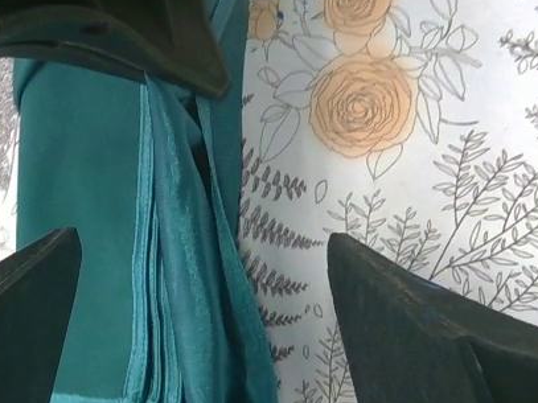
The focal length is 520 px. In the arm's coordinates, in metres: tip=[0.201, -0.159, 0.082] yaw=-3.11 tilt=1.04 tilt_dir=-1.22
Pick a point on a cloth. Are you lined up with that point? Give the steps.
Cloth: at (132, 163)
Where the gripper would land if it went straight down: (283, 237)
Offset right in the picture ≈ -0.070 m
Offset up in the picture ≈ 0.033 m
Picture right, in the arm's axes = (cos(yaw), sin(yaw)) = (cos(-3.11), sin(-3.11)) = (-1.000, -0.032)
Picture up, in the arm's axes = (-sin(yaw), cos(yaw)) = (0.032, -1.000)
Move = offset right · picture right + offset up · picture up = -0.070 · (-1.000, -0.032) + 0.033 · (0.032, -1.000) = (0.071, -0.031) m
New position = tip + move = (0.201, -0.159) + (0.071, -0.031) = (0.272, -0.190) m
Distance to move = √(0.071² + (-0.031)²) = 0.077 m
Lined up (within 0.02 m)? 0.077 ≥ 0.02, so no
